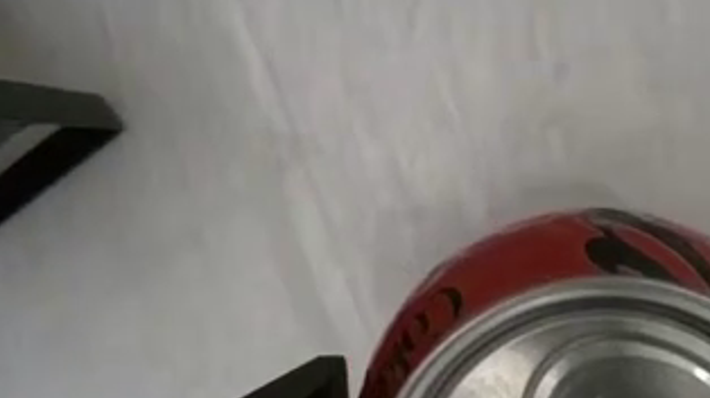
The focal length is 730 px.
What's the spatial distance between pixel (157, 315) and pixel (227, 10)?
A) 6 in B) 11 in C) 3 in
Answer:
C
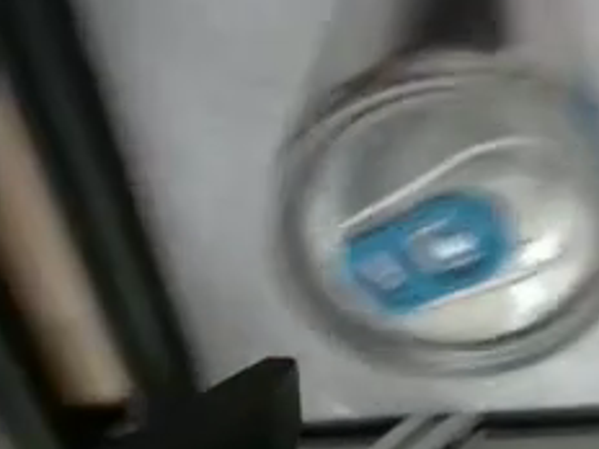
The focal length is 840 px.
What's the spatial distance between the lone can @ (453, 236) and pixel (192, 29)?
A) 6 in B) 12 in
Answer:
A
